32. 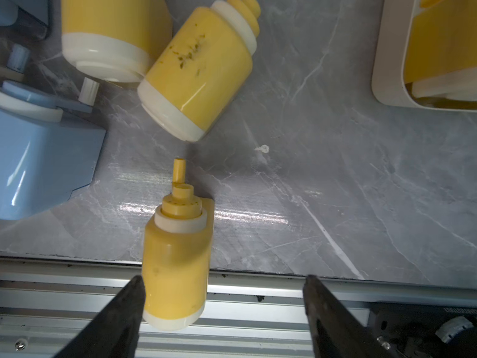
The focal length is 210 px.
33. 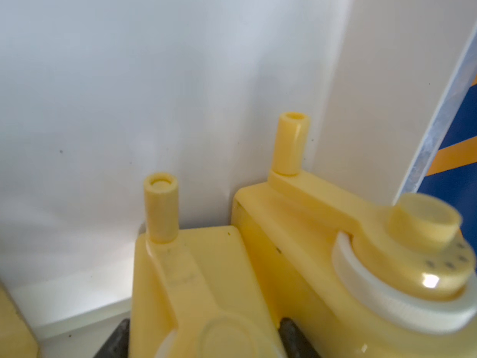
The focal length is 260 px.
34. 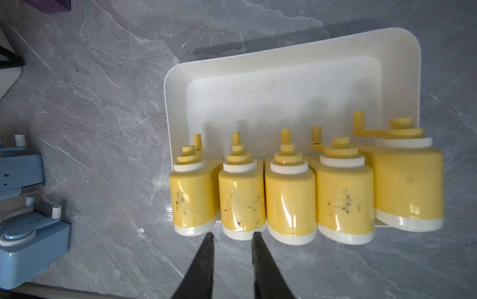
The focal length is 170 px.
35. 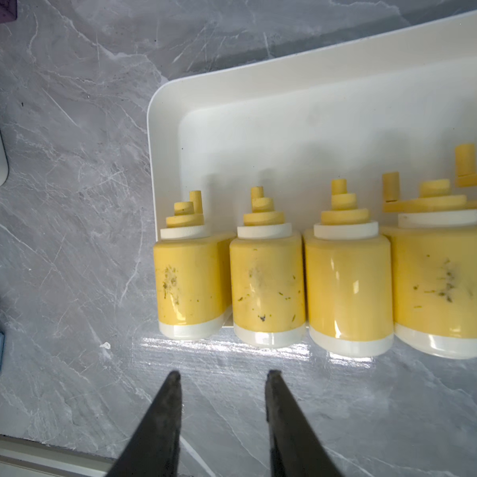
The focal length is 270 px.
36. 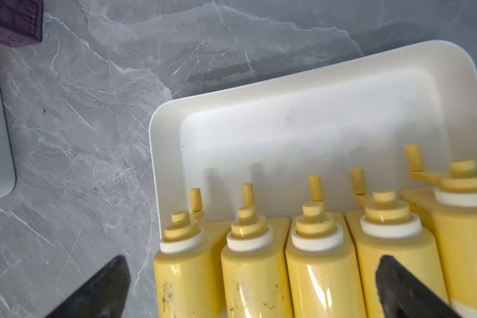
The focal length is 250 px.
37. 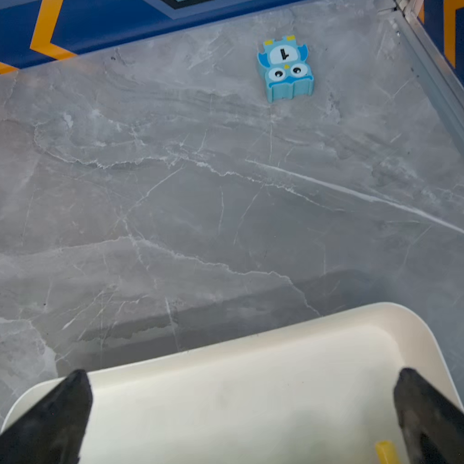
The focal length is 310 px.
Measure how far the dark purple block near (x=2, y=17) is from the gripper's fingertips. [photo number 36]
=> about 0.403 metres
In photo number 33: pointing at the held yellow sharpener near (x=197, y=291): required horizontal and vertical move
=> left: 0.004 metres; up: 0.027 metres
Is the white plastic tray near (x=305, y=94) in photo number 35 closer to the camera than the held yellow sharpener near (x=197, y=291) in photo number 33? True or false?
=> false
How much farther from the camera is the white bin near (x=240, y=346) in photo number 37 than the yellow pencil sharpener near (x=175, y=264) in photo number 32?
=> 0.083 metres
